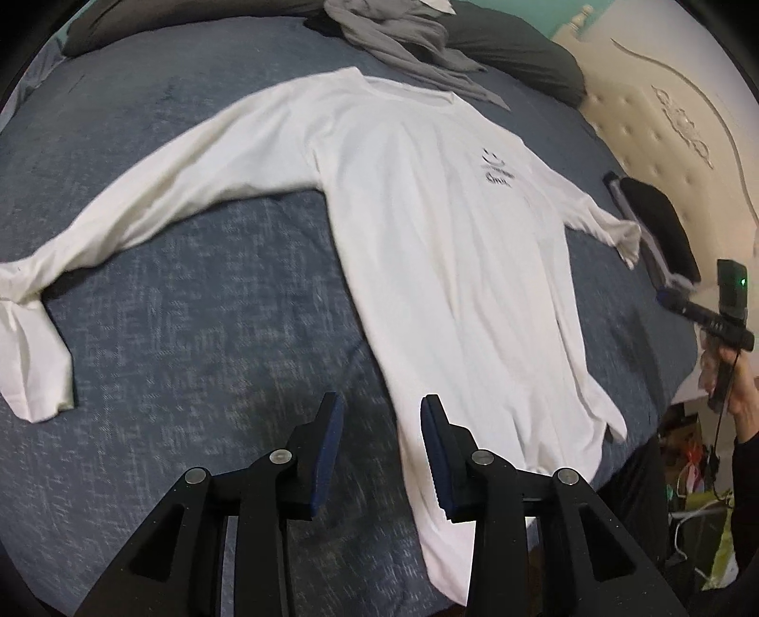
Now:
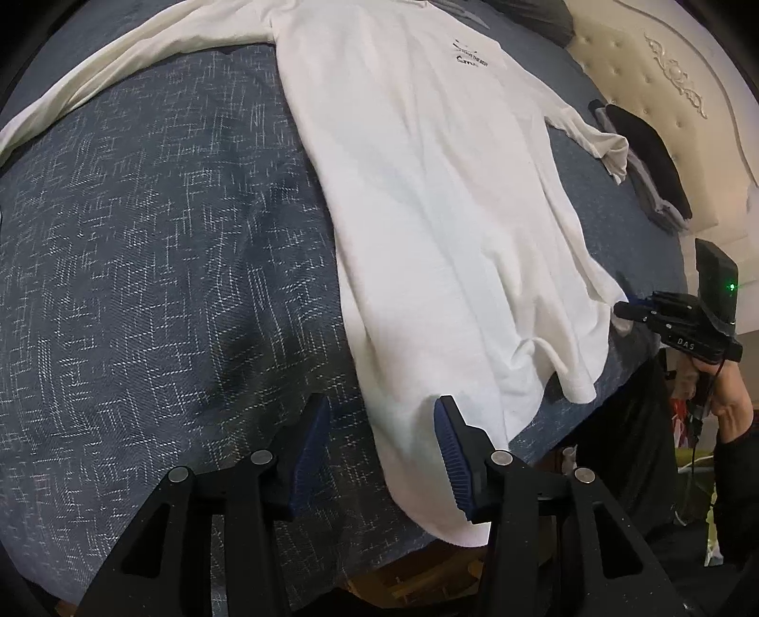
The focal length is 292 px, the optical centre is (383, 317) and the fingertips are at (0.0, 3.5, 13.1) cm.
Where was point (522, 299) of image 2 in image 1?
[530, 444]
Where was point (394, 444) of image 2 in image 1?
[433, 551]
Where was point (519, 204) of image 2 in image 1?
[535, 352]
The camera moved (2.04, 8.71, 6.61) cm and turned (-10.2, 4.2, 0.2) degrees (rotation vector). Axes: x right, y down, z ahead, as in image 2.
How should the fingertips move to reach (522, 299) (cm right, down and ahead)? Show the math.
Match in image 1: (530, 444)
Lens distortion: too large to triangulate
Estimated depth ≈ 19.8 cm
Right of the camera ≈ 10.3 cm
Down from the camera ≈ -1.4 cm
Offset = (right, down, depth) - fingertips = (10.3, -1.4, 19.8) - (0.0, 3.5, 13.1) = (10.3, -4.9, 6.7) cm
Between the fingers? no
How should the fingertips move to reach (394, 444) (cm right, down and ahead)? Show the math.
Match in image 1: (433, 551)
Lens distortion: too large to triangulate
Estimated depth ≈ 12.6 cm
Right of the camera ≈ 0.5 cm
Down from the camera ≈ 5.9 cm
Offset = (right, down, depth) - fingertips = (0.5, 5.9, 12.6) - (0.0, 3.5, 13.1) = (0.5, 2.4, -0.5) cm
Between the fingers? no
